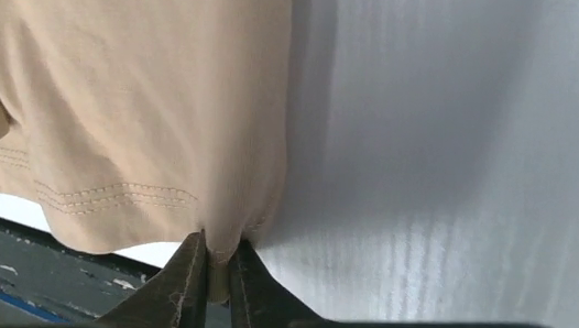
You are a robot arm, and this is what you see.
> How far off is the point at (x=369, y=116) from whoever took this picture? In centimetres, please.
It's roughly 10.9cm from the lens.
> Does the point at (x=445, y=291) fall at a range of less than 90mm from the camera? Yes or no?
no
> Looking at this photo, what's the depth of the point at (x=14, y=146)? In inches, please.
6.3in, roughly.
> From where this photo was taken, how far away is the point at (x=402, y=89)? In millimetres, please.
Close to 103mm.
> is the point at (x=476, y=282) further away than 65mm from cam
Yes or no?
yes
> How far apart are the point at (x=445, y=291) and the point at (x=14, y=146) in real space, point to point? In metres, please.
I'd say 0.149m.
